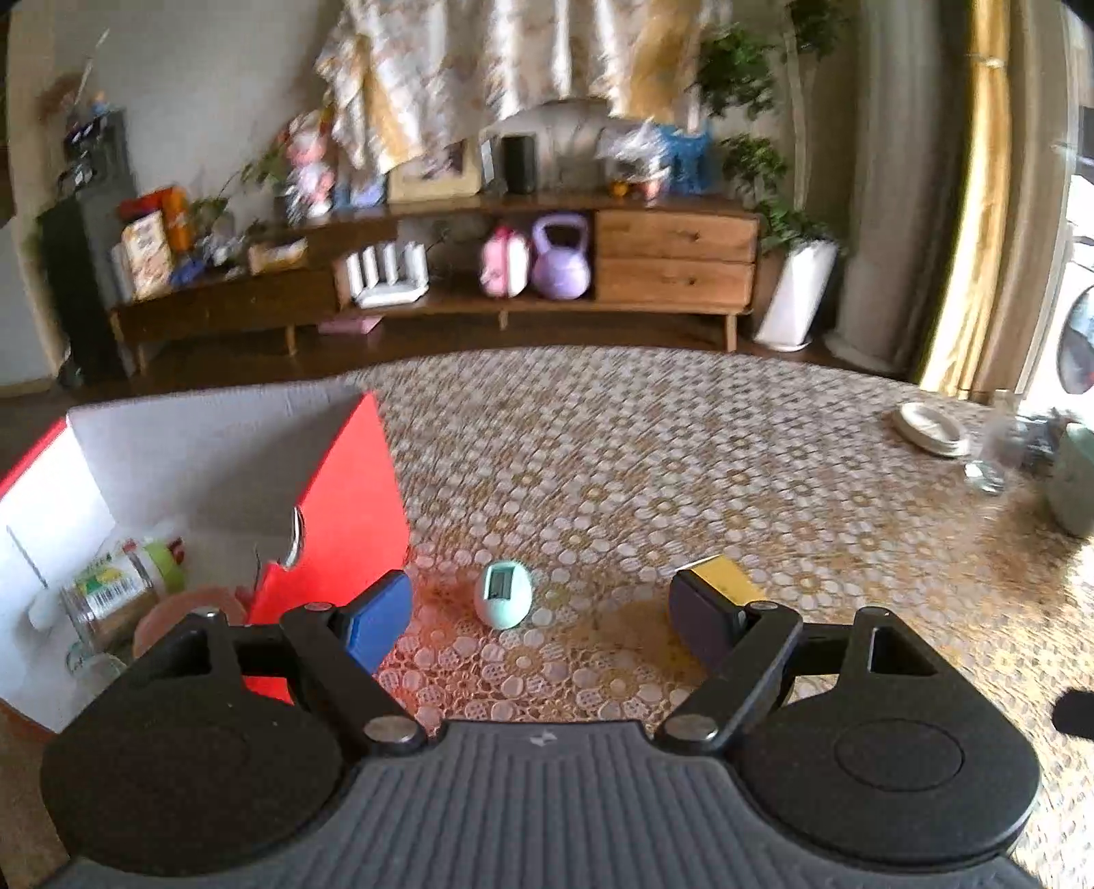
Q1. Compared with the jar, is the red bin at pixel (342, 507) further right or left in the photo? Format: JSON
A1. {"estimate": "right"}

Q2. When the egg is moved to the jar, does it go right or left in the photo? Format: JSON
A2. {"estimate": "left"}

Q3. Based on the photo, is the egg too wide to grip with fingers that open to 6cm? Format: JSON
A3. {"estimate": false}

